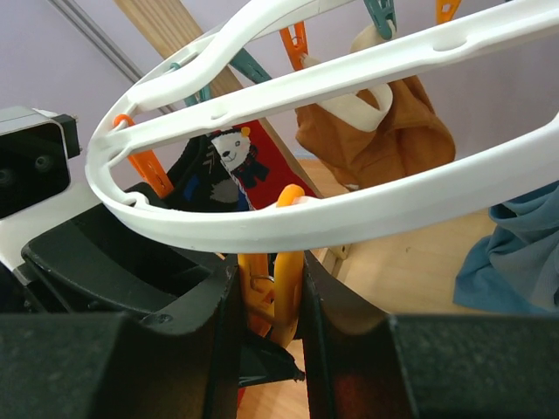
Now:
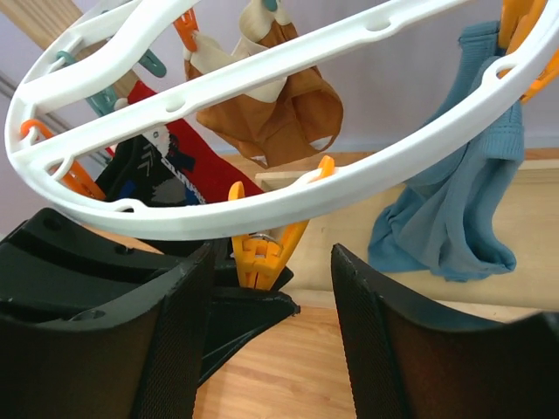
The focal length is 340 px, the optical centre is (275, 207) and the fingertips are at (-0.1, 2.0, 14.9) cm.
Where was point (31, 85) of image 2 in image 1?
[138, 87]
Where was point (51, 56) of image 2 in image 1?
[167, 65]
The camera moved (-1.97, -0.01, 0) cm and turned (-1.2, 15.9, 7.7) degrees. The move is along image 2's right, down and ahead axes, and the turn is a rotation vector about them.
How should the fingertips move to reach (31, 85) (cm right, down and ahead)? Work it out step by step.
Same point in image 1: (138, 87)
Lens distortion: too large to triangulate
Depth by eye ≈ 21.4 cm
Right of the camera ≈ -15.7 cm
Down from the camera ≈ -7.9 cm
Offset = (right, down, depth) − fingertips = (-15.7, -7.9, 21.4) − (-0.1, 2.0, 14.9) = (-15.6, -9.9, 6.5) cm
If I closed now, would that point be between the fingertips? no
